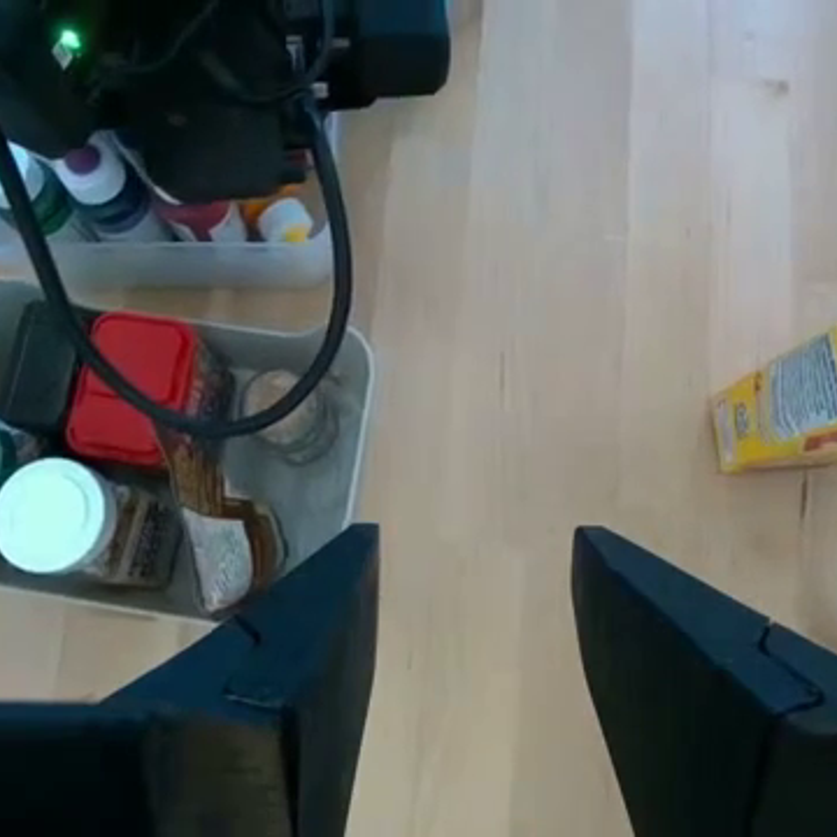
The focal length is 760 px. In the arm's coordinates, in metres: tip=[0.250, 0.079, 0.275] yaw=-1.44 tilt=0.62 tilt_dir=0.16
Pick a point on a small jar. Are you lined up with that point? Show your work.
Small jar: at (84, 524)
Where the gripper would land, going straight down: (439, 613)
Offset right in the image ≈ -0.137 m
Offset up in the image ≈ 0.030 m
Image right, in the arm's axes = (cos(yaw), sin(yaw)) = (cos(-1.44), sin(-1.44)) = (0.130, -0.991)
Image up, in the arm's axes = (-sin(yaw), cos(yaw)) = (0.991, 0.130)
Move = offset right · image right + offset up · image up = -0.137 · (0.130, -0.991) + 0.030 · (0.991, 0.130) = (0.012, 0.140) m
New position = tip + move = (0.250, 0.079) + (0.012, 0.140) = (0.262, 0.219) m
Length of the move = √(0.012² + 0.140²) = 0.141 m
Lined up (within 0.02 m)? 0.141 ≥ 0.02, so no
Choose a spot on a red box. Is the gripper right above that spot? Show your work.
Red box: at (147, 345)
Where the gripper would land, going straight down: (439, 613)
Offset right in the image ≈ -0.128 m
Offset up in the image ≈ 0.113 m
Image right, in the arm's axes = (cos(yaw), sin(yaw)) = (cos(-1.44), sin(-1.44)) = (0.130, -0.991)
Image up, in the arm's axes = (-sin(yaw), cos(yaw)) = (0.991, 0.130)
Move = offset right · image right + offset up · image up = -0.128 · (0.130, -0.991) + 0.113 · (0.991, 0.130) = (0.095, 0.142) m
New position = tip + move = (0.250, 0.079) + (0.095, 0.142) = (0.345, 0.221) m
Length of the move = √(0.095² + 0.142²) = 0.171 m
Lined up (within 0.02 m)? 0.171 ≥ 0.02, so no
